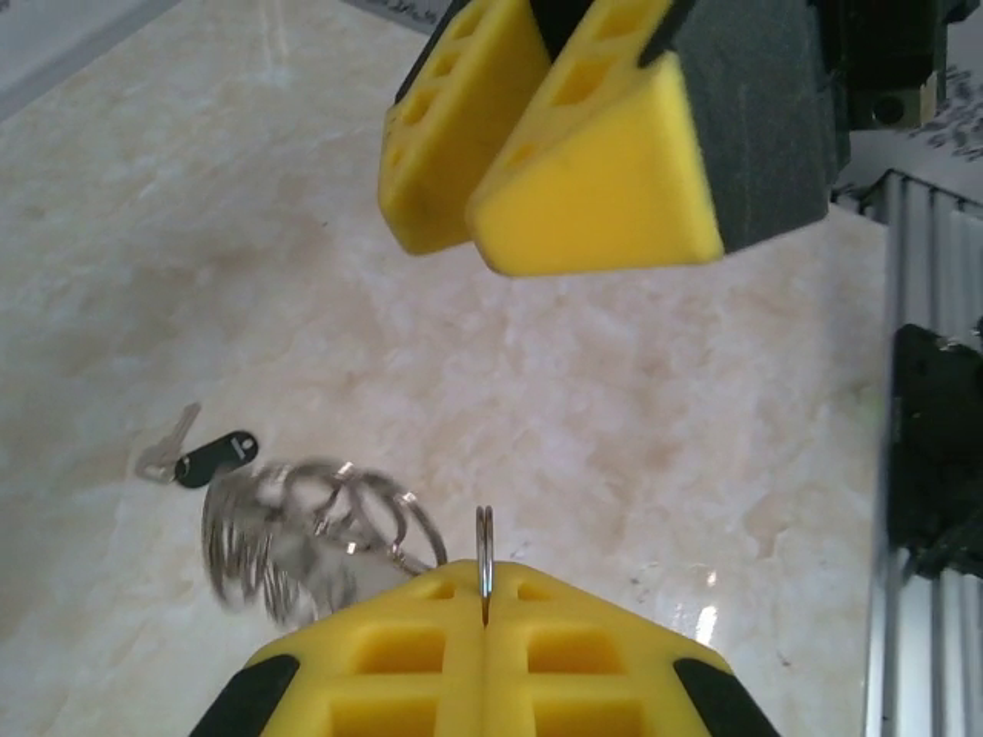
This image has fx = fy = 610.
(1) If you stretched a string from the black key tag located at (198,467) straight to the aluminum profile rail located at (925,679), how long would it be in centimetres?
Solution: 44.5 cm
